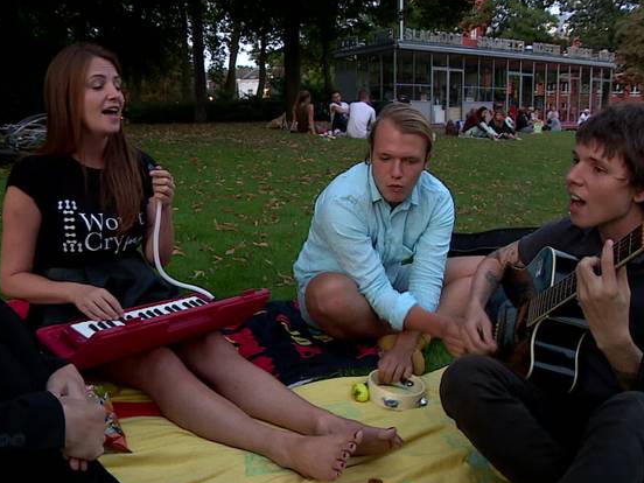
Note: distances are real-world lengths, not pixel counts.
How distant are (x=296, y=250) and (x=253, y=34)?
958 inches

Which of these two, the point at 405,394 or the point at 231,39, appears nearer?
the point at 405,394

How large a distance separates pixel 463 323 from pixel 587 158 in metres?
0.92

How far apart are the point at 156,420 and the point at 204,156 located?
33.7 ft

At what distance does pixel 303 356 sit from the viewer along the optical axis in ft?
12.4

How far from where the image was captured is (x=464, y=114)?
110ft

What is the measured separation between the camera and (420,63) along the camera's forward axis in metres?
32.4

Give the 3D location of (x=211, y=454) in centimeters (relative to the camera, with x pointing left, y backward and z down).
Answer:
(44, -262, 86)

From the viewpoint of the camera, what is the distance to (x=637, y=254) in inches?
76.6

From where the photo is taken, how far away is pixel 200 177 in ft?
33.8

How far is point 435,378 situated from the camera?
11.5 feet

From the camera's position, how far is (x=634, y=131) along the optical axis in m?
2.23

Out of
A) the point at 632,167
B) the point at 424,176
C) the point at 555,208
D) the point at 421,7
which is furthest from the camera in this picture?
the point at 421,7

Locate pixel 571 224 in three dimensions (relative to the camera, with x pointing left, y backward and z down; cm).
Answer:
(-105, -263, -7)

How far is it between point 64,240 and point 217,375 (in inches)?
39.6

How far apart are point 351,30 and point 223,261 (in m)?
20.4

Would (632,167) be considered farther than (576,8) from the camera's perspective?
No

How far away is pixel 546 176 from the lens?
12392 mm

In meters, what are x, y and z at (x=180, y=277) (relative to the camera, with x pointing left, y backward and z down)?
(1.17, -5.42, 0.30)

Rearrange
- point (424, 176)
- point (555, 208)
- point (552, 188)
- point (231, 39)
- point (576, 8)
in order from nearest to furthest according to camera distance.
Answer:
point (424, 176), point (555, 208), point (552, 188), point (231, 39), point (576, 8)

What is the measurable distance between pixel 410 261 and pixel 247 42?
33.7 metres

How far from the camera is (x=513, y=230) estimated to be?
5.18 meters

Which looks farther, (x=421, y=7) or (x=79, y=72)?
(x=421, y=7)
